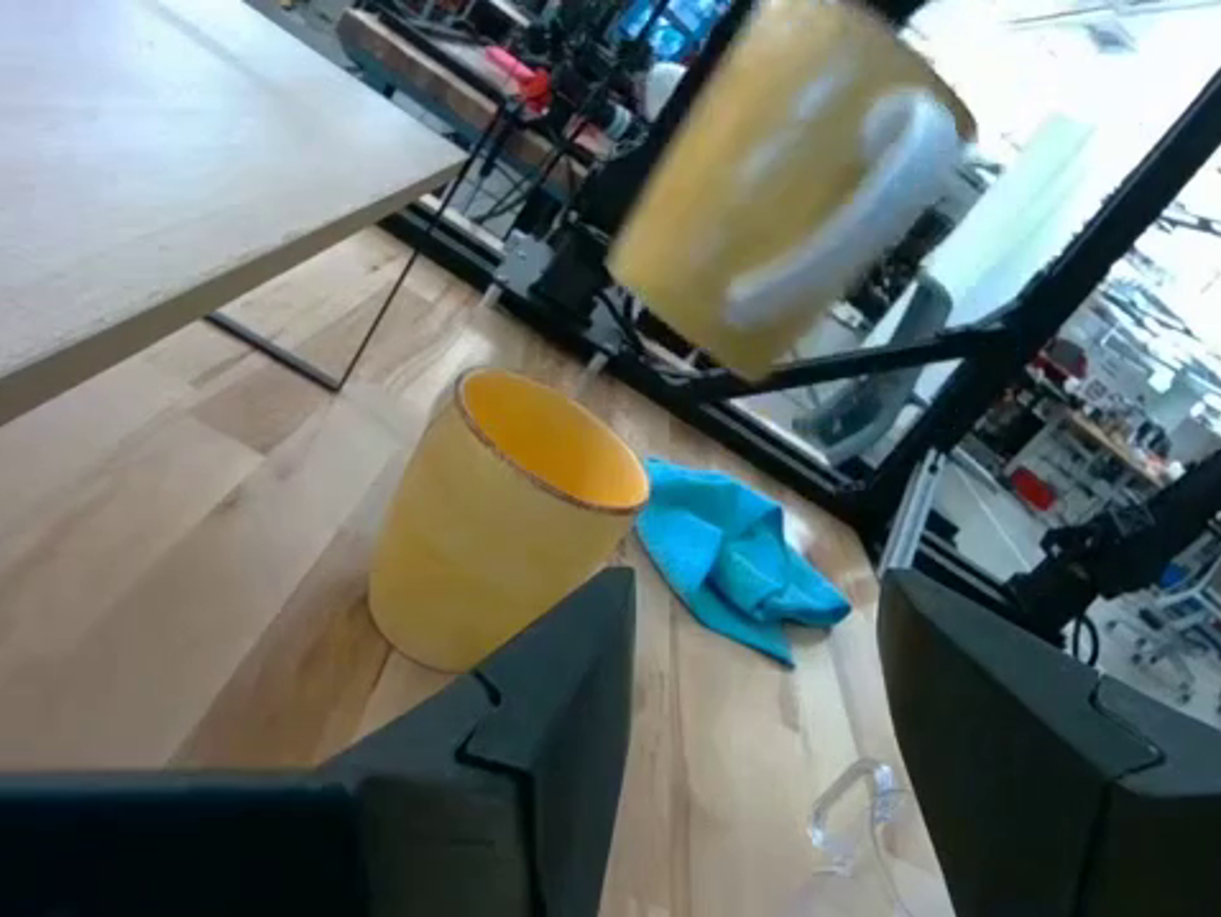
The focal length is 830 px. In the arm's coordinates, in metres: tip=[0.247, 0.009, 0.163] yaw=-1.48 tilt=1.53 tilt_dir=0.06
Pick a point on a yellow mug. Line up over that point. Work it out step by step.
Yellow mug: pixel (522, 494)
Where the gripper would land: below the image
Gap right in the image ≈ -0.023 m
Gap up in the image ≈ 0.173 m
Image right, in the arm's axes = (cos(yaw), sin(yaw)) = (cos(-1.48), sin(-1.48)) = (0.091, -0.996)
Image up, in the arm's axes = (-sin(yaw), cos(yaw)) = (0.996, 0.091)
Move = gap right × image right + gap up × image up = -0.023 × (0.091, -0.996) + 0.173 × (0.996, 0.091) = (0.170, 0.039) m
New position = tip + move = (0.247, 0.009) + (0.170, 0.039) = (0.417, 0.048) m
Distance to move = √(0.170² + 0.039²) = 0.174 m
Lined up before moving (within 0.02 m)? 0.174 ≥ 0.02, so no
